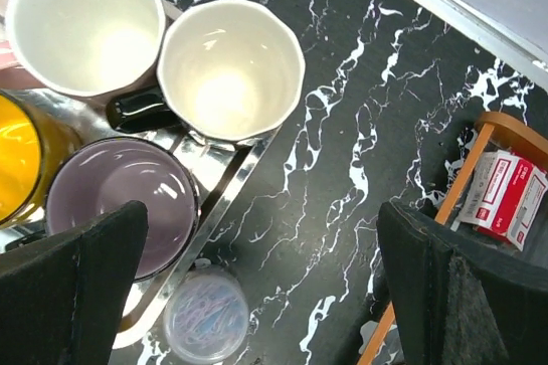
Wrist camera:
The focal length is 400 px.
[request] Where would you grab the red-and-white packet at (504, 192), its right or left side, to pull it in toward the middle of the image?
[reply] left
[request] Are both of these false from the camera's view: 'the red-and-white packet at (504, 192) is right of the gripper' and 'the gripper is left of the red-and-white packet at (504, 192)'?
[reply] no
